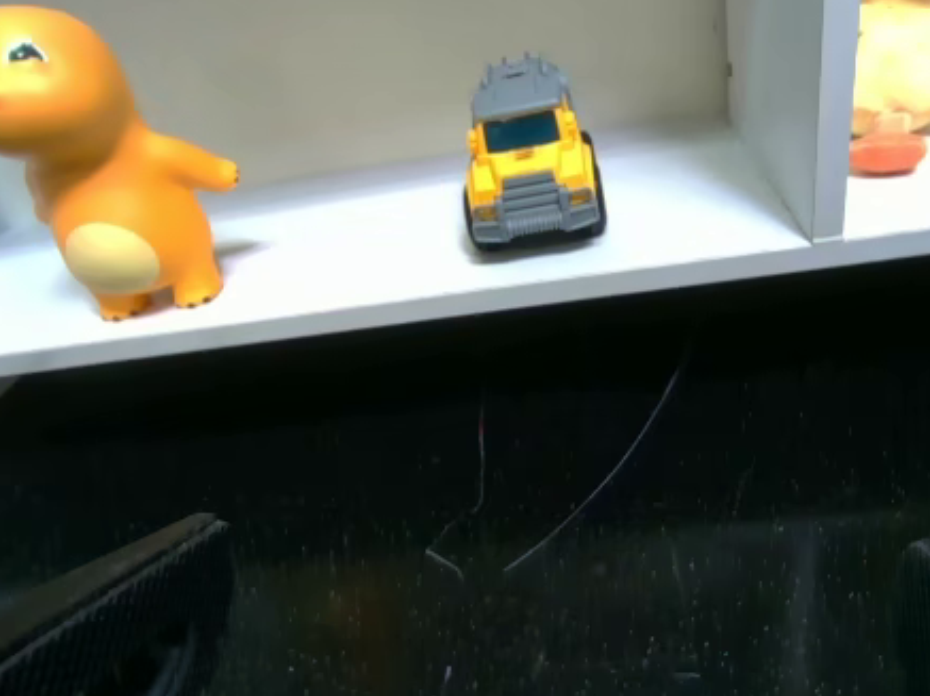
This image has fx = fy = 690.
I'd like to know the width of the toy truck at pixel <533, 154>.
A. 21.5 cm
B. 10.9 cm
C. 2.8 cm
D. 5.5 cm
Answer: D.
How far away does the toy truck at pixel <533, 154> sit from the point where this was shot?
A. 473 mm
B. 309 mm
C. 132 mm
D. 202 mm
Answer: B.
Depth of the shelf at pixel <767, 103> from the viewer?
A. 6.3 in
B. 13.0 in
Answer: B.
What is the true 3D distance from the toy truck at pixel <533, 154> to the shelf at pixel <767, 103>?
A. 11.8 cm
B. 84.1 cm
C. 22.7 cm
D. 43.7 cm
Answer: A.
